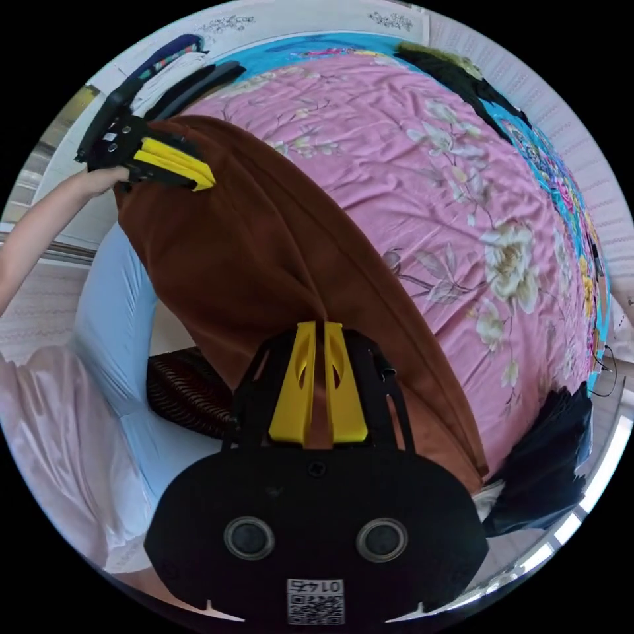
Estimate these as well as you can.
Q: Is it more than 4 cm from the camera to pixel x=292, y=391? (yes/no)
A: Yes.
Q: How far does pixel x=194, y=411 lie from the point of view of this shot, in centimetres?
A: 37.4 cm.
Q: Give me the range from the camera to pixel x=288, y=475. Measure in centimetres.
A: 4.1 cm.
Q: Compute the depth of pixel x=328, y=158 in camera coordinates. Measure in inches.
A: 9.1 in.
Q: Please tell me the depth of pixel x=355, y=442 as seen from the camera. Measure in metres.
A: 0.057 m.
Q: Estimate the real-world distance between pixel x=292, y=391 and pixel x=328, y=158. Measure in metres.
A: 0.338 m.
